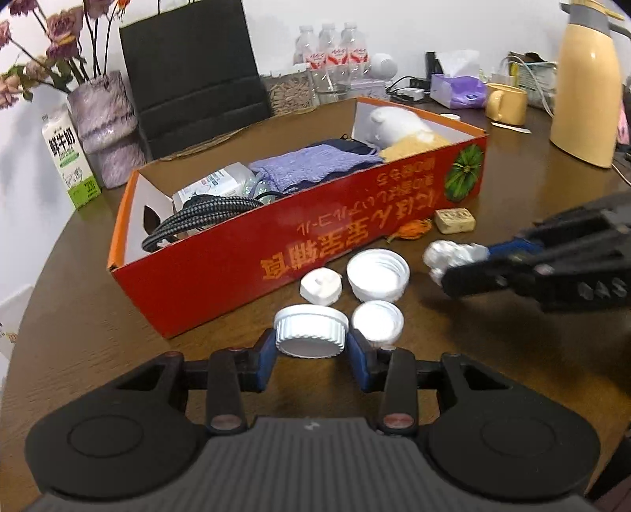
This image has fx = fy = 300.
### please estimate depth for pixel (168, 167)
Measure in inches. Digits only.
12.7

### Estimate depth: the red box seen at (323, 240). Measure in inches. Digits only.
7.9

### Check which of pixel (463, 328) and pixel (465, 397) is farther from the camera.
pixel (463, 328)

### Can you tell how much farther the camera is from pixel (221, 277) than from the ribbed white cap seen at (312, 331), in inches? Digits only.
1.7

### Of pixel (458, 33) and the table seen at (493, 355), which is a longer way from the camera?
pixel (458, 33)

### delta depth pixel (281, 23) vs pixel (126, 290), in inches? Digits only.
14.7

